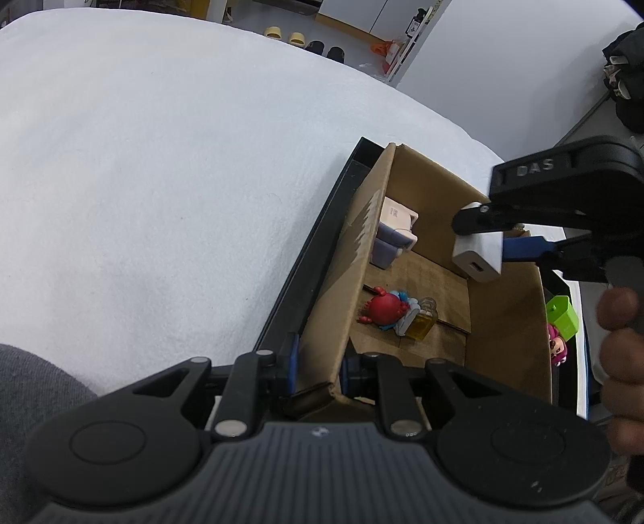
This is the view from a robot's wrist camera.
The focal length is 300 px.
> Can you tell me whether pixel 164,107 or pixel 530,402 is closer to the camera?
Pixel 530,402
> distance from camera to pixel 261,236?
23.2 centimeters
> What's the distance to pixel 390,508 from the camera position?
3.8 centimeters
